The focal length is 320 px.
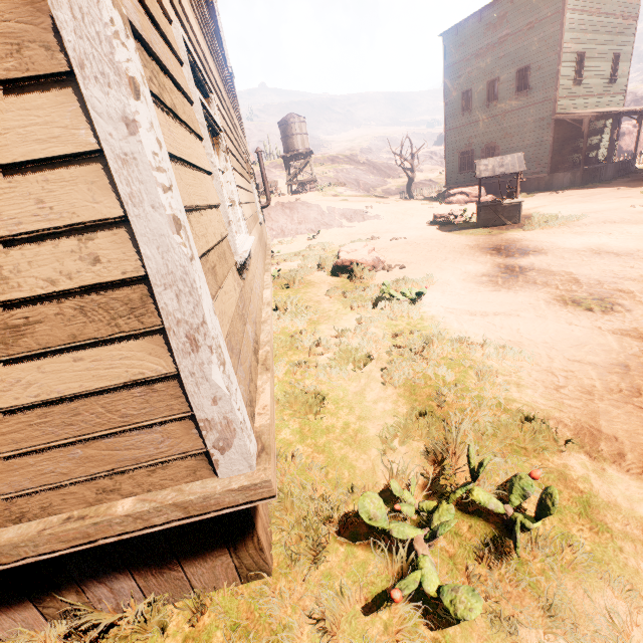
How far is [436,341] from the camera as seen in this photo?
4.09m

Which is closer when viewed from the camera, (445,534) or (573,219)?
(445,534)

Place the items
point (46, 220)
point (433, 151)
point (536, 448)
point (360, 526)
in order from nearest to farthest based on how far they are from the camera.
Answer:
point (46, 220) < point (360, 526) < point (536, 448) < point (433, 151)

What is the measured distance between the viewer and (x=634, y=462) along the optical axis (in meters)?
2.41

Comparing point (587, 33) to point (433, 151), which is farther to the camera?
point (433, 151)

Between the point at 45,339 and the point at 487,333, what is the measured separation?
4.87 m

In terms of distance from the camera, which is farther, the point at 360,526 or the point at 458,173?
the point at 458,173

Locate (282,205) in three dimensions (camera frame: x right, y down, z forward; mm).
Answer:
(-2261, -6784, 18797)

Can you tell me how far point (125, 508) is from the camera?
151 centimetres

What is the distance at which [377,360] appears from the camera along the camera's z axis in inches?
174

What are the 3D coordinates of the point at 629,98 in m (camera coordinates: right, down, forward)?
(56.93, -41.14, 59.44)

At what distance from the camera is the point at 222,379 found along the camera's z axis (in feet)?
4.64

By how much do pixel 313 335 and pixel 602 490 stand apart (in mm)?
3999

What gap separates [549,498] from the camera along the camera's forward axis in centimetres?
190

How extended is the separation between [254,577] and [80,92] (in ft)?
8.57

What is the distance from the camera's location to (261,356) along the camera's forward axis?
2.76 m

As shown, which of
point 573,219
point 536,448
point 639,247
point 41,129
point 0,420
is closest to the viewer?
point 41,129

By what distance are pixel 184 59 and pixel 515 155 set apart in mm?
12863

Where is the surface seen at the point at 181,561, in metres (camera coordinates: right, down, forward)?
(-0.84, 1.44, 1.93)

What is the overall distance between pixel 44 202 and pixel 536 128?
26.1 m

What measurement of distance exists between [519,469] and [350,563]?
1.48m

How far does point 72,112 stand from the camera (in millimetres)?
1023

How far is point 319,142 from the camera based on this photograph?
74312 mm
